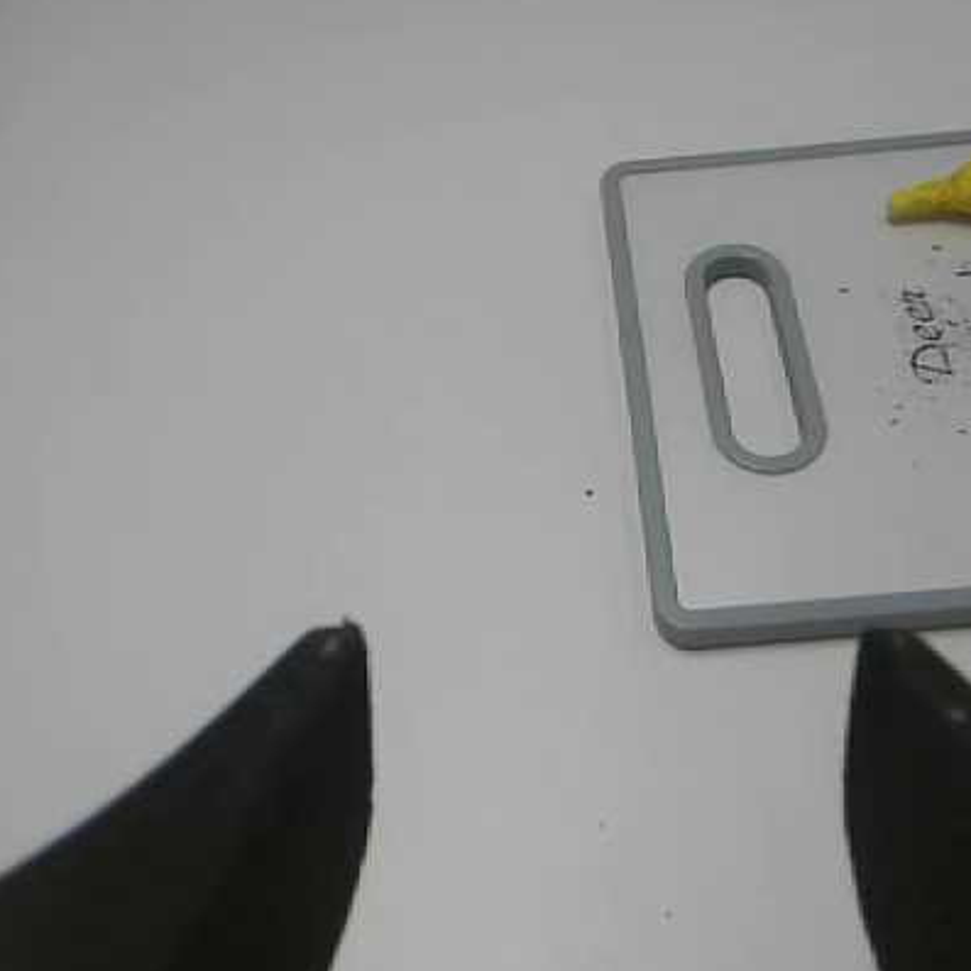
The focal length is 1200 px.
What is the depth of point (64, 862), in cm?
7.7
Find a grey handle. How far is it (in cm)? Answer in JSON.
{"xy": [744, 262], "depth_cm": 47.4}
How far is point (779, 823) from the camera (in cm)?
34.0
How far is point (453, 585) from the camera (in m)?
0.393
